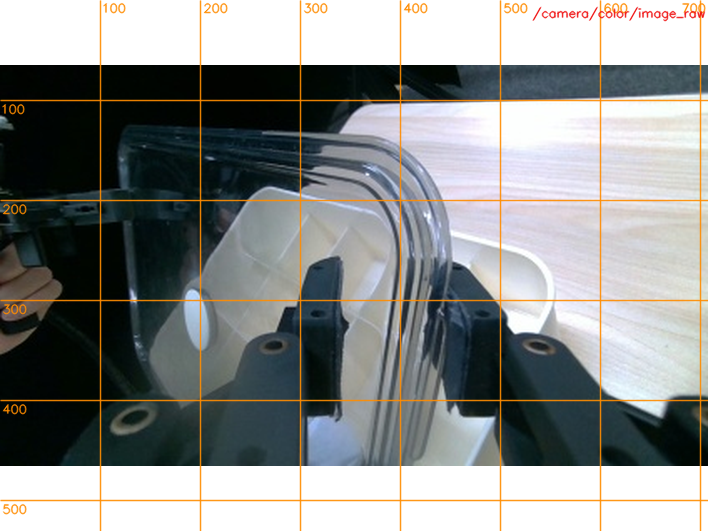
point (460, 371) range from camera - 8.0 cm.
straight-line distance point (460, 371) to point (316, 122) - 137.6 cm.
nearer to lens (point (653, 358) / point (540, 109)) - Point (653, 358).
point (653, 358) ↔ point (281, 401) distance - 22.1 cm.
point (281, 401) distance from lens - 5.6 cm.
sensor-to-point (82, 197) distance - 26.4 cm.
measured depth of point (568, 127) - 28.4 cm.
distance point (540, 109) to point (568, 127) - 3.6 cm.
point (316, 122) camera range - 133.2 cm.
